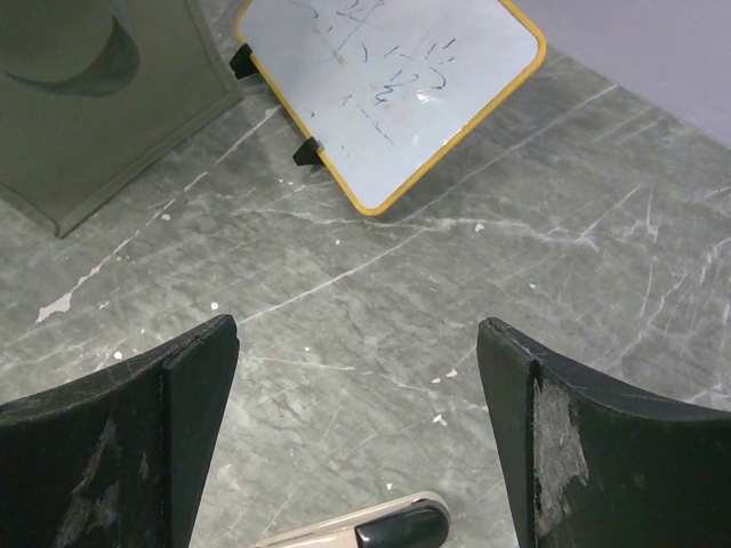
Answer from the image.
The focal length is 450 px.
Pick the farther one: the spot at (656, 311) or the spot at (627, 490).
spot at (656, 311)
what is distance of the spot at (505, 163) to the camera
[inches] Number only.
18.7
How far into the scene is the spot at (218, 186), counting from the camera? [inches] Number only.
18.4
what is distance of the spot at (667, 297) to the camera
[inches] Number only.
16.6
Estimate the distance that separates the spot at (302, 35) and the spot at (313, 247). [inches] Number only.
8.7
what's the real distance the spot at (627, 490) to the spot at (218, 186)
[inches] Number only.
18.3
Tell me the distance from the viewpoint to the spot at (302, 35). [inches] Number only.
18.2
